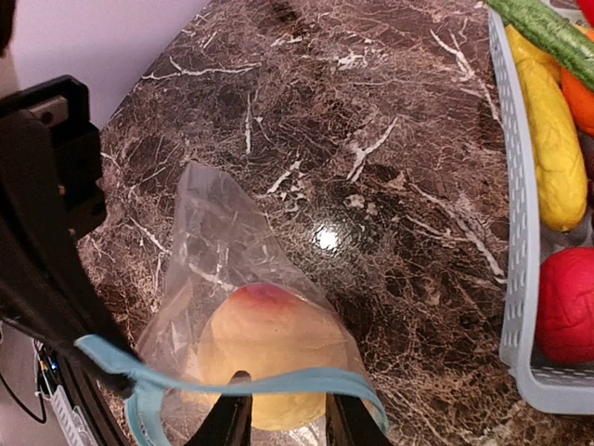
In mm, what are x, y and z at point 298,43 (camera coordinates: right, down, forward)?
(12, -215, 339)

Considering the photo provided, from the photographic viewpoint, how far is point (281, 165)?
0.928ft

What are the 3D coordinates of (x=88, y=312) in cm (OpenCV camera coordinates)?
(-4.8, 2.1, 6.4)

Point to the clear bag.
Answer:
(209,232)

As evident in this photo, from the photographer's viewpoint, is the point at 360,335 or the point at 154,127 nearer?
the point at 360,335

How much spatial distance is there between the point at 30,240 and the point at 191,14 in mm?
620

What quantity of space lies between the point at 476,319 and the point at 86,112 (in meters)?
0.24

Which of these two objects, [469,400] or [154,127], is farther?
[154,127]

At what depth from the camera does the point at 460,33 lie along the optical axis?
0.25 metres

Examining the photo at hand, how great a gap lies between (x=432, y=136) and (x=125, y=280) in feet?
1.12

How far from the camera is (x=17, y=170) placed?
6.4 centimetres

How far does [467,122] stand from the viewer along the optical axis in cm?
22.0

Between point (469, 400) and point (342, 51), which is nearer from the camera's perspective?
point (469, 400)

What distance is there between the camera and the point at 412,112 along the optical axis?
24.4 centimetres

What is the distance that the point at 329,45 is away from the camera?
0.32m

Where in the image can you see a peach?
(269, 348)

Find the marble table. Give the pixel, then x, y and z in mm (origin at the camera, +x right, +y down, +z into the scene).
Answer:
(371, 121), at (72, -88, 258)

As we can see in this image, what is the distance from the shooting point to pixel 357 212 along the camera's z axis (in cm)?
23.6

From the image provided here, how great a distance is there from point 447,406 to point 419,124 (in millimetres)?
212

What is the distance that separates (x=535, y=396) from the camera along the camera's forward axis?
85 millimetres
